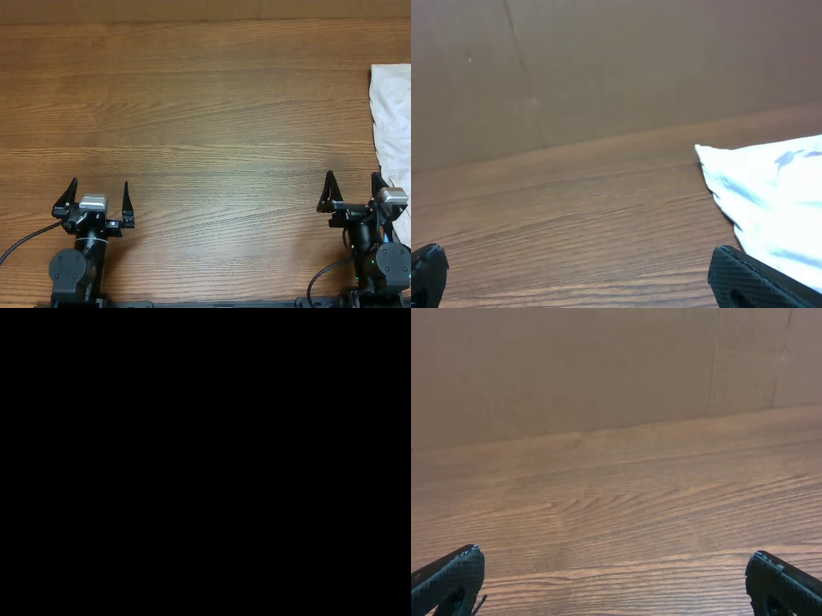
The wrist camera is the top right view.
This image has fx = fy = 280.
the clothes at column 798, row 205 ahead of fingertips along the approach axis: 19.8 cm
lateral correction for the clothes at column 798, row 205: Right
